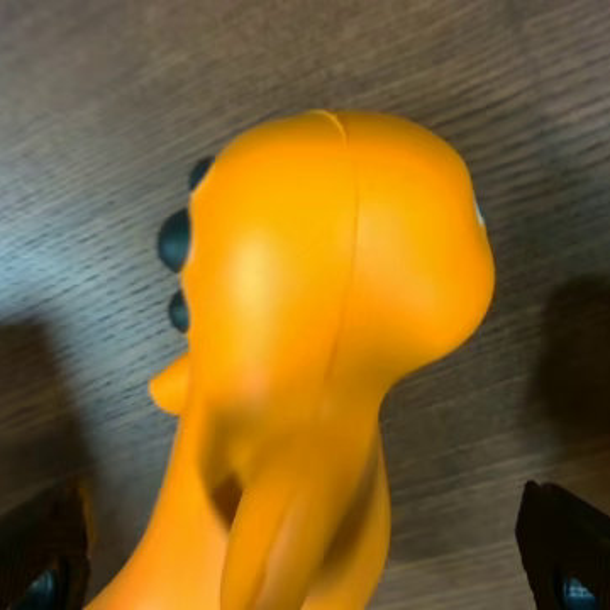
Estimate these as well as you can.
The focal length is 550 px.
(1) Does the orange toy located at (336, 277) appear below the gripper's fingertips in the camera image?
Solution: no
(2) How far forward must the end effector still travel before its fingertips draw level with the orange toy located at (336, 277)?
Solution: 22 mm
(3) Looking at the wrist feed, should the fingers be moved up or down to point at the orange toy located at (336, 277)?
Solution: up
